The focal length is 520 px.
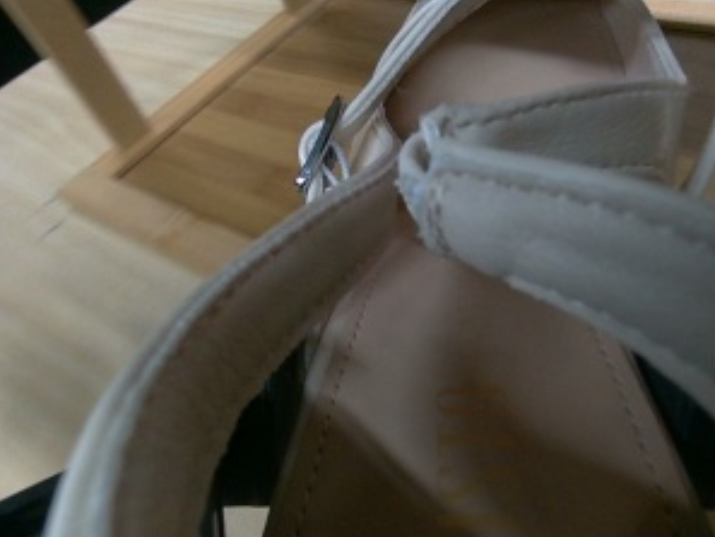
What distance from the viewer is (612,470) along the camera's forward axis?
5.9 centimetres

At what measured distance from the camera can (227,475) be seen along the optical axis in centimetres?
6.5

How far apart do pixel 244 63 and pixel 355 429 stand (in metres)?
0.278

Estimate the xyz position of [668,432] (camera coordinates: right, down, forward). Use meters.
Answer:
(0.039, 0.020, 0.062)

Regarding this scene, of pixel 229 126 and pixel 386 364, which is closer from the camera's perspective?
pixel 386 364

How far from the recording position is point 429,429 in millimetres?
66

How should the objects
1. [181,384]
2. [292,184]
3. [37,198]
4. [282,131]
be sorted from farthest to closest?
[37,198], [282,131], [292,184], [181,384]

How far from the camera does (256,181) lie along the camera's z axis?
0.236 m

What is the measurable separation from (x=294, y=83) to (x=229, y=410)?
0.247m

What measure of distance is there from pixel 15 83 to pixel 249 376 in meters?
0.403

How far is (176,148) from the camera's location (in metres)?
0.268

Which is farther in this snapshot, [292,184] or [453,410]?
[292,184]

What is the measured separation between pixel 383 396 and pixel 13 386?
0.190m

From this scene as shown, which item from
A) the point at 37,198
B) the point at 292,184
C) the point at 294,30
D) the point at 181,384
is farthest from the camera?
the point at 294,30

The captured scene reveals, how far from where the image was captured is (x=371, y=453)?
64 mm

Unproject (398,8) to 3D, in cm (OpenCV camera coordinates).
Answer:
(2.5, -15.3, 30.7)

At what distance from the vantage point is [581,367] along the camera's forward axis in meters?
0.069

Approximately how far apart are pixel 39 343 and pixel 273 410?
185 millimetres

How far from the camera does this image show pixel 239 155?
0.252 meters

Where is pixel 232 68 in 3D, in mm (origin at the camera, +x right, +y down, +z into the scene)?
(-69, -112, 301)

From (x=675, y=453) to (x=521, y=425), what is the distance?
0.019 m

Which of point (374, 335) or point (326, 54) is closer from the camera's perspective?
point (374, 335)

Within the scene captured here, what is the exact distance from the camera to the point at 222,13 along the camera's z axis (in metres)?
0.365
